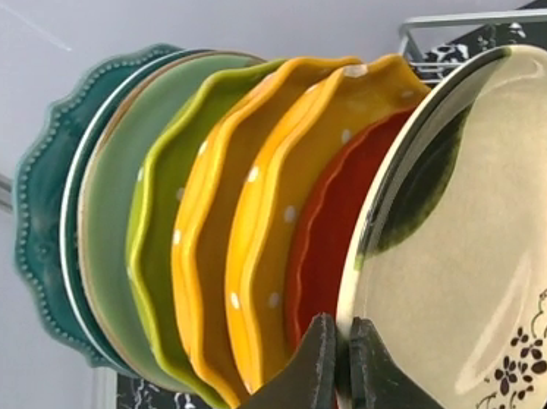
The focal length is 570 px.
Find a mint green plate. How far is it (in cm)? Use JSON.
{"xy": [106, 230], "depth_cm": 25.9}
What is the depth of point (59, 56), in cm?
59.6
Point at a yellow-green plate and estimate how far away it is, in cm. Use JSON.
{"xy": [154, 252], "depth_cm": 25.1}
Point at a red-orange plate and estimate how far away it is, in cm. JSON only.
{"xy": [323, 245], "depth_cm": 23.4}
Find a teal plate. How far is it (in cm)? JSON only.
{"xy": [37, 216], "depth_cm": 28.5}
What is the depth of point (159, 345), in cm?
26.4
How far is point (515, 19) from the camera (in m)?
0.631
